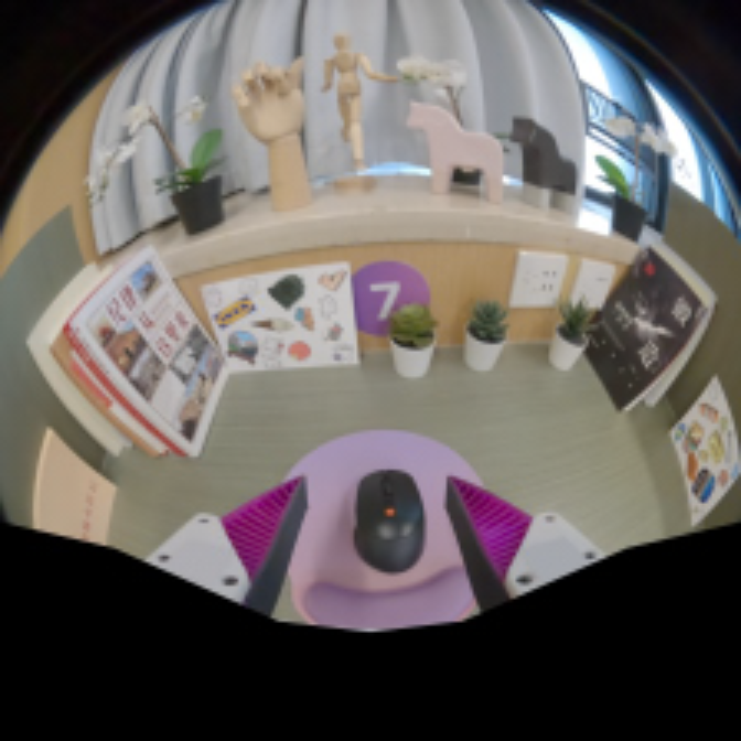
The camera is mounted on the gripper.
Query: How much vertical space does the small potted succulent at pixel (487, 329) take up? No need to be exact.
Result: I'd say 0.10 meters.
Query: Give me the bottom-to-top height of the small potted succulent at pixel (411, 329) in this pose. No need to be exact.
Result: I'd say 0.09 meters.
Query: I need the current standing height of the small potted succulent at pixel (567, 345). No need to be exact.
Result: It's 0.10 meters tall.
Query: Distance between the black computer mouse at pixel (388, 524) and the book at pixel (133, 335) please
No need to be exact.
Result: 0.34 meters
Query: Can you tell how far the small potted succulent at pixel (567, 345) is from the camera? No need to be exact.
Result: Around 0.35 meters.
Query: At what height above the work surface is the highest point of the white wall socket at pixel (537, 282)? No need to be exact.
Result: It reaches 0.16 meters.
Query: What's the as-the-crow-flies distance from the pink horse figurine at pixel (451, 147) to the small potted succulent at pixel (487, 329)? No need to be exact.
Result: Roughly 0.26 meters.
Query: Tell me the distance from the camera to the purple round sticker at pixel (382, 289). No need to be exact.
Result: It's 0.37 meters away.
